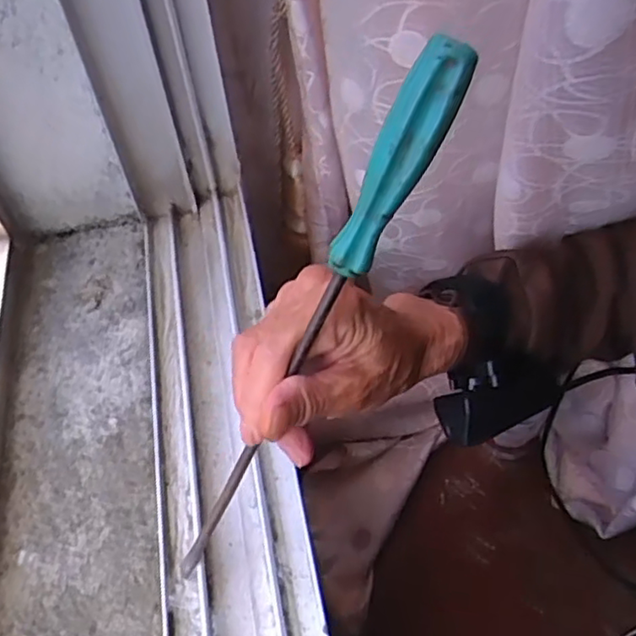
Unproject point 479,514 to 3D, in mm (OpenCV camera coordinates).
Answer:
(169, 206, 669)

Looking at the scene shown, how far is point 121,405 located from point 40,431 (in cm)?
5.7

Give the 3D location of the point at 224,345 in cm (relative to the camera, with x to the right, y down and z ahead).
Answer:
(-6.4, 1.9, 43.8)

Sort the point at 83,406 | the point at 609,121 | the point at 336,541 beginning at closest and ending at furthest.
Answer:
the point at 609,121 → the point at 83,406 → the point at 336,541

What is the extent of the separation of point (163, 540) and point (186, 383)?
10.7cm

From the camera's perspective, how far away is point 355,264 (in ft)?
0.857

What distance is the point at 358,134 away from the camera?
45.4 centimetres

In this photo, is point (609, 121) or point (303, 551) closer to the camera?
point (609, 121)

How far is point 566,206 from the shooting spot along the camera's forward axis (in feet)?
1.249

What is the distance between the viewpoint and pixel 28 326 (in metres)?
0.498

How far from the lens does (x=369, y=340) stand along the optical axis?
0.307 m

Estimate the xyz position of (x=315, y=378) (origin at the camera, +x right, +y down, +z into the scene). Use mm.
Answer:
(-1, 28, 294)

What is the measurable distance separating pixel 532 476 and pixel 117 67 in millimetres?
553

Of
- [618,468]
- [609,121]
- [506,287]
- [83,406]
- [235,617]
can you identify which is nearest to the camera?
[609,121]

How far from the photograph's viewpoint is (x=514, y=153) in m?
0.329

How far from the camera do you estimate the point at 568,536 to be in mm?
648

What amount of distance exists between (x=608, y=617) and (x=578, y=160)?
0.477 m

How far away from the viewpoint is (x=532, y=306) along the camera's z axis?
0.388 metres

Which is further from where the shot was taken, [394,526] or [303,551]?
[394,526]

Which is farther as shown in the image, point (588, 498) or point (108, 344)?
point (588, 498)

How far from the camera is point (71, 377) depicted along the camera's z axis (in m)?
0.459

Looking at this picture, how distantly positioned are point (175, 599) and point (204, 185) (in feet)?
1.021

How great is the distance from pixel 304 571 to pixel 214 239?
265mm
